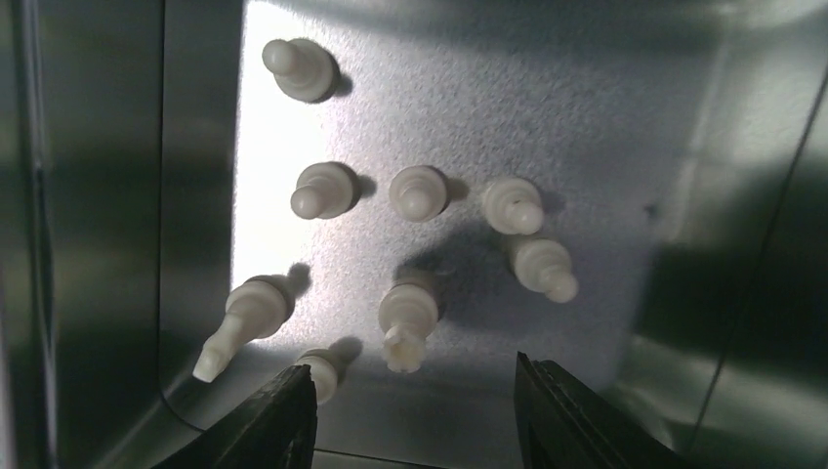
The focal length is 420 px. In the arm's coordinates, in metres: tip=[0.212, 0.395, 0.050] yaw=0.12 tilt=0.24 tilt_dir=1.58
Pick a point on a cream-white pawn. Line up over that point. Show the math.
Cream-white pawn: at (539, 256)
Going straight down, the gripper lands at: (423, 368)
Offset right in the picture ≈ 0.033 m
Offset up in the picture ≈ 0.023 m
Picture right, in the arm's axes = (cos(yaw), sin(yaw)) = (cos(0.12), sin(0.12)) = (0.993, 0.120)
Picture up, in the arm's axes = (-sin(yaw), cos(yaw)) = (-0.120, 0.993)
Move = offset right × picture right + offset up × picture up = 0.033 × (0.993, 0.120) + 0.023 × (-0.120, 0.993) = (0.030, 0.027) m
New position = tip + move = (0.212, 0.395) + (0.030, 0.027) = (0.242, 0.422) m
Distance to move = √(0.030² + 0.027²) = 0.040 m
Lined up before moving (within 0.02 m)? 0.040 ≥ 0.02, so no
